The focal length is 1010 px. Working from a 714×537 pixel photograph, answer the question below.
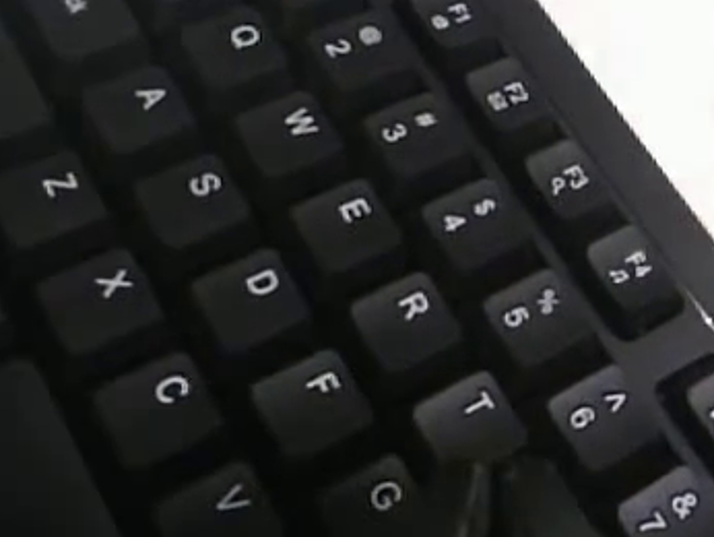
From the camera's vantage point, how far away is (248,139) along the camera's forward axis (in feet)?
0.550

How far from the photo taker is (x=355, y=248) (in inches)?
6.32

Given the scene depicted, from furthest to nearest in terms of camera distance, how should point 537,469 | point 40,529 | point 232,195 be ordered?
point 232,195 > point 40,529 > point 537,469

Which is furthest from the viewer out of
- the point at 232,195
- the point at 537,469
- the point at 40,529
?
the point at 232,195

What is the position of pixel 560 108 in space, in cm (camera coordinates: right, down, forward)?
(3.6, -2.8, 17.7)

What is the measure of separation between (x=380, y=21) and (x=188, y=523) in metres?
0.091

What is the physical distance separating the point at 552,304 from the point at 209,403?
0.055 meters

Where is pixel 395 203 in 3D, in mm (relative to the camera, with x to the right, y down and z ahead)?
(6, -11, 166)

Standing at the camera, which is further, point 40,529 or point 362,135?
point 362,135

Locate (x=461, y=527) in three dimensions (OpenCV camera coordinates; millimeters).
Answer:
(10, 25, 95)

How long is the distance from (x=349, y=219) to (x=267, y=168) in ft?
0.052

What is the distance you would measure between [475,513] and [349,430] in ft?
0.169

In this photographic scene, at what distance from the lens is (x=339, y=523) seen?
142 mm

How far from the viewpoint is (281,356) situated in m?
0.153

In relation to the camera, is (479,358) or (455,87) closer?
(479,358)

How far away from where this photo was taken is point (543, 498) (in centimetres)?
10.1

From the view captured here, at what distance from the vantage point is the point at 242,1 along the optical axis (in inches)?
7.18

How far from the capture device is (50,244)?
158 mm

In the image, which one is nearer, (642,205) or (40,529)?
(40,529)

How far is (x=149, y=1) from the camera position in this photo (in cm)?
17.8

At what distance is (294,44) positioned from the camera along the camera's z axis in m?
0.178

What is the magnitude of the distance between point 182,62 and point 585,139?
6.9 centimetres

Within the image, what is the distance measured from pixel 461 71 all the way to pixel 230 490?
0.082m
